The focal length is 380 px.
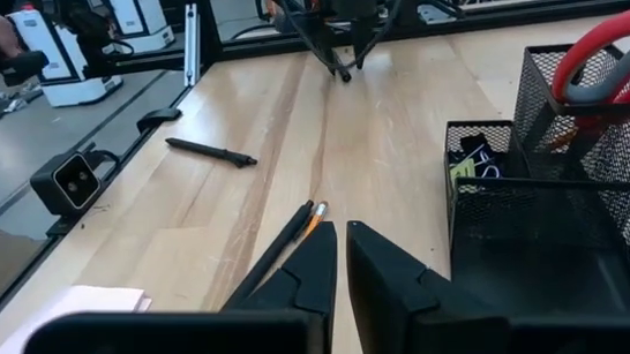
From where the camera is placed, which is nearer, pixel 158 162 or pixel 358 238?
pixel 358 238

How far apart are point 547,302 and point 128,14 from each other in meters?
4.102

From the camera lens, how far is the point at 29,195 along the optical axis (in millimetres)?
1927

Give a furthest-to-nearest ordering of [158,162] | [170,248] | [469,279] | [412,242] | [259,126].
[259,126]
[158,162]
[170,248]
[412,242]
[469,279]

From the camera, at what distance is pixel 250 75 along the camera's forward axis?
607mm

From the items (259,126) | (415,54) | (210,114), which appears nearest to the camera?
(259,126)

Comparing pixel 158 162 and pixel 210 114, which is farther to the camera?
pixel 210 114

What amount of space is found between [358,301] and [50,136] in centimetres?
308.6

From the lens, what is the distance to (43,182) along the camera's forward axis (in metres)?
0.319

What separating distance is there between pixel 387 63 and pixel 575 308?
1.409 ft

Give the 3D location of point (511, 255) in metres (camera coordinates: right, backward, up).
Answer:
(0.130, -0.250, -0.052)

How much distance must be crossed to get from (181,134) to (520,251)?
1.275ft

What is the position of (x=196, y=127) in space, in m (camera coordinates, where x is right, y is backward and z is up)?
(-0.154, -0.476, 0.065)

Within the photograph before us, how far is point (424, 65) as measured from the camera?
0.544 m

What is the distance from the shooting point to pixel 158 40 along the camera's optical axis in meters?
3.509

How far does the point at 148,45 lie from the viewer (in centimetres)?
347.9

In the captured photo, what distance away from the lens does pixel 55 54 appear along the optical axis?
2771 millimetres

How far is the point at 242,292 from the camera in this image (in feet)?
0.823

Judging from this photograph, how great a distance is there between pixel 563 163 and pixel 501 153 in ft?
0.251

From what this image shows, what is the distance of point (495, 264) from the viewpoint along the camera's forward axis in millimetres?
246

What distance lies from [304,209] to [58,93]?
3.471 metres

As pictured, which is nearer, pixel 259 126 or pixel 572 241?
pixel 572 241

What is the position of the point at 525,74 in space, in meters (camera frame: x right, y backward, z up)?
(0.154, -0.274, 0.075)
